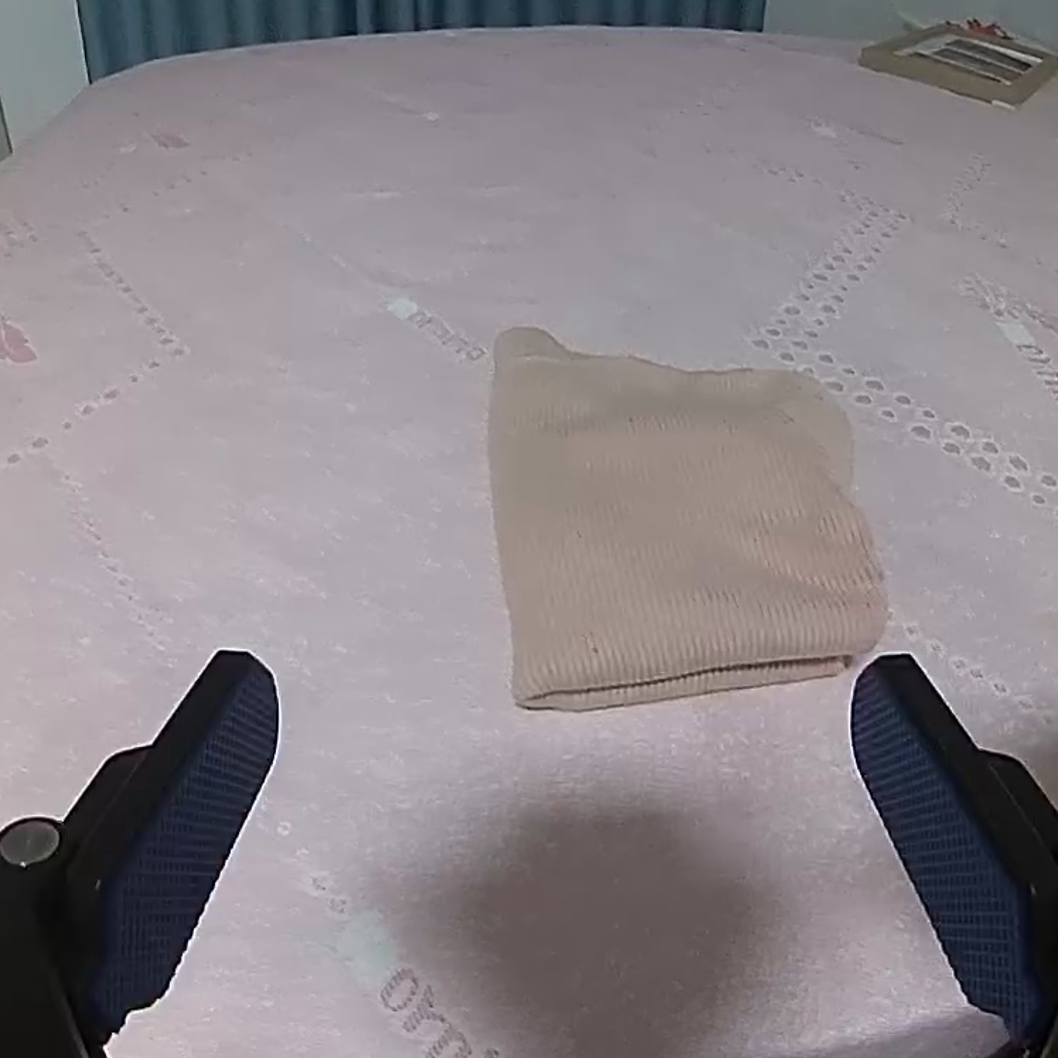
Measured from the camera, the closer of the pink bed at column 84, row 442 and the beige knitted garment is the beige knitted garment.
Edge to edge, the beige knitted garment spans 19.8 centimeters.
